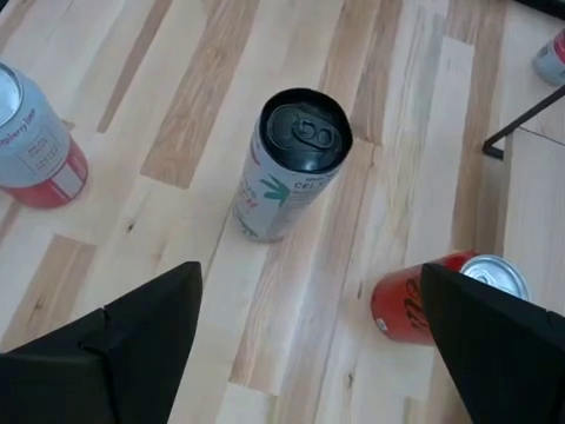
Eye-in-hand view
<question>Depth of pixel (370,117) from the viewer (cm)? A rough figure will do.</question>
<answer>Approx. 42 centimetres</answer>
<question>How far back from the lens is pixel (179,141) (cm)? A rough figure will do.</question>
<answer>Approx. 37 centimetres</answer>
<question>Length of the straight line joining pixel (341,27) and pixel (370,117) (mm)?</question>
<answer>Approx. 118 millimetres</answer>
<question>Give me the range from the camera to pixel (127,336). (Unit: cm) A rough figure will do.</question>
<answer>Approx. 6 centimetres</answer>
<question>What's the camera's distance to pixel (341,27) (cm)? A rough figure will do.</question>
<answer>Approx. 45 centimetres</answer>
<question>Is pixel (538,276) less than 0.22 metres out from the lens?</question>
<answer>Nope</answer>
